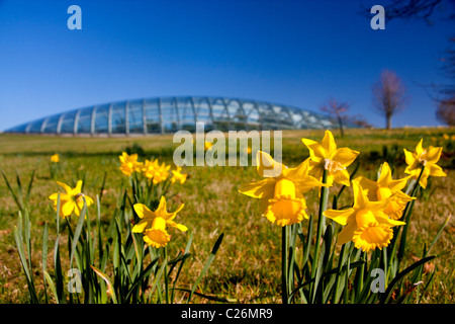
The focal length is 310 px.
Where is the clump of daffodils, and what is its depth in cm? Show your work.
Position in the image: (332, 169)
Opposite edges: (241, 187), (443, 175)
Size in the image = sqrt((443 - 241)^2 + (187 - 175)^2) = 202 px
Real size ≈ 23.1 cm
Depth = focal length * real size / size in the image = 310 * 23.1 / 202 = 35.5 cm
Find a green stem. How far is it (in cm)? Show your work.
Position in the image: (320, 226)
Opposite edges: (311, 295), (326, 170)
Size in the image = sqrt((326 - 311)^2 + (295 - 170)^2) = 126 px
Real size ≈ 14.4 cm
Depth = focal length * real size / size in the image = 310 * 14.4 / 126 = 35.4 cm
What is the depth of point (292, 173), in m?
0.333
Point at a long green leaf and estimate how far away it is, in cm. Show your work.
Position in the image: (44, 253)
Opposite edges: (46, 222), (46, 301)
Size in the image = 301 - 222 = 79 px
Real size ≈ 11.0 cm
Depth = focal length * real size / size in the image = 310 * 11.0 / 79 = 43.2 cm
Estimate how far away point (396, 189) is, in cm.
36.3
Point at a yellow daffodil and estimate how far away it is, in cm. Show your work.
Position in the image: (281, 189)
Opposite edges: (256, 155), (302, 219)
Size in the image = sqrt((302 - 256)^2 + (219 - 155)^2) = 79 px
Real size ≈ 8.7 cm
Depth = focal length * real size / size in the image = 310 * 8.7 / 79 = 34.1 cm
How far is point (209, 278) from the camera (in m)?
0.651
